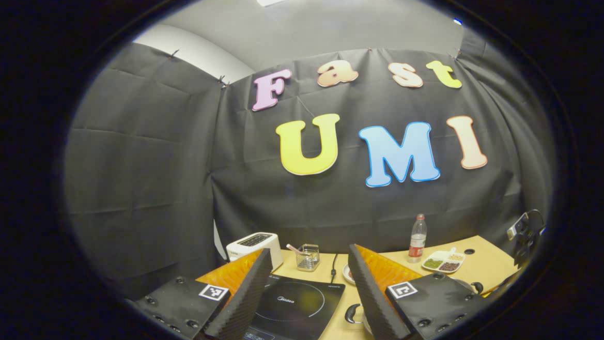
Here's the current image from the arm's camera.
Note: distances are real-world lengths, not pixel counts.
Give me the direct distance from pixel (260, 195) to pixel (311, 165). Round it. ~14 inches
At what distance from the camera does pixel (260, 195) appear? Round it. ~35 inches
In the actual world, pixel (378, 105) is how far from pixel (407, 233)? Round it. ~29 inches
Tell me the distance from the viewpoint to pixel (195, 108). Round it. ~37 inches
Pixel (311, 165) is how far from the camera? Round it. ~31 inches
